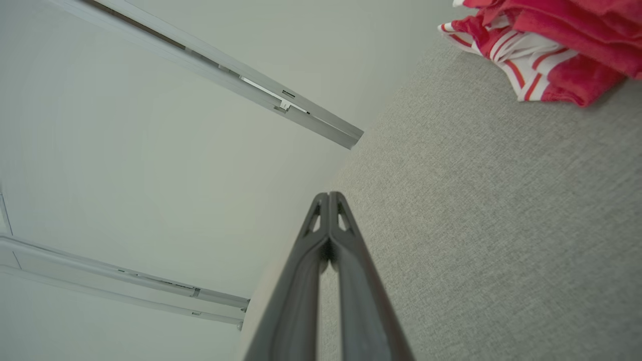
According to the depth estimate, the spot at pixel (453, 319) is 15.9 cm from the camera.
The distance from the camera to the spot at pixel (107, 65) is 61.8 cm.
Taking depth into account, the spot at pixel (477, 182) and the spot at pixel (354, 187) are 18.9 cm apart.
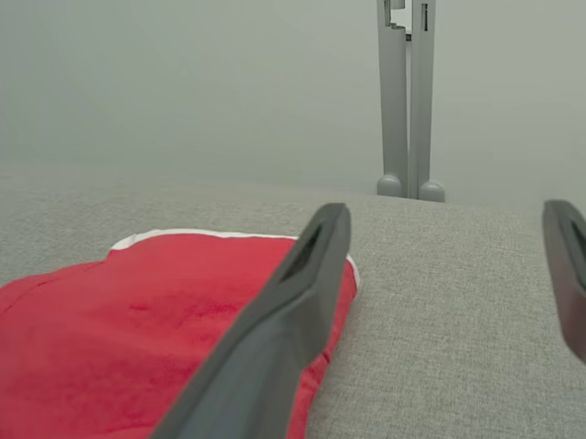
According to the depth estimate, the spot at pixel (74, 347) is 25.0 cm from the camera.
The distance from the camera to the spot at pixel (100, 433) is 22.4 cm.
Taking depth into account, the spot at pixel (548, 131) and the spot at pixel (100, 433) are 60.6 cm apart.
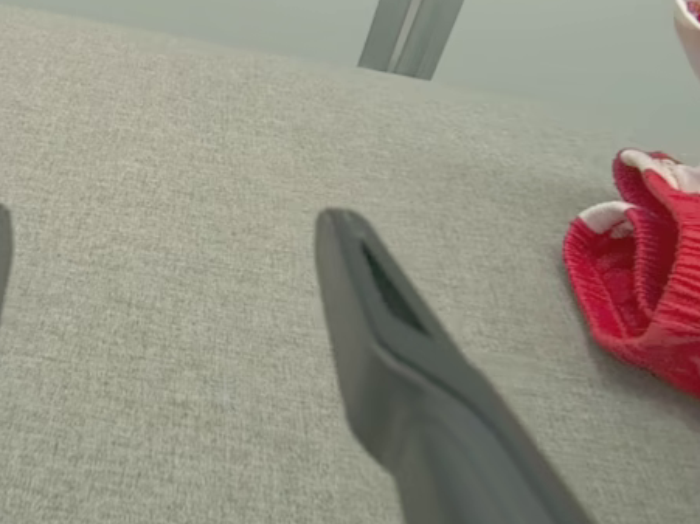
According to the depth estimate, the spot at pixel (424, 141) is 40.7 cm from the camera.
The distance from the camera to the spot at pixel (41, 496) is 19.5 cm.
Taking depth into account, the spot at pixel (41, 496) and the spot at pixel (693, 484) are 20.0 cm apart.
